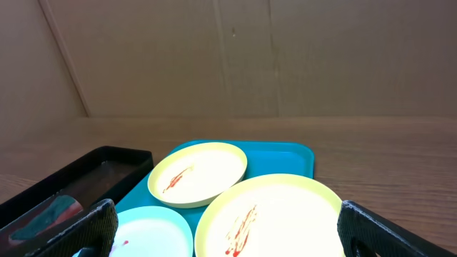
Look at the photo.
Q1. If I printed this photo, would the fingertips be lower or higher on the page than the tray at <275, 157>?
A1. In the photo, the fingertips appear lower than the tray at <275, 157>.

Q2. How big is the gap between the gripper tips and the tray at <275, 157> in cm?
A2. 36.6cm, roughly.

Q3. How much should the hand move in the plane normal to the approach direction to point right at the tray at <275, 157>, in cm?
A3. Move the gripper 9.2cm to the right and 16.7cm down.

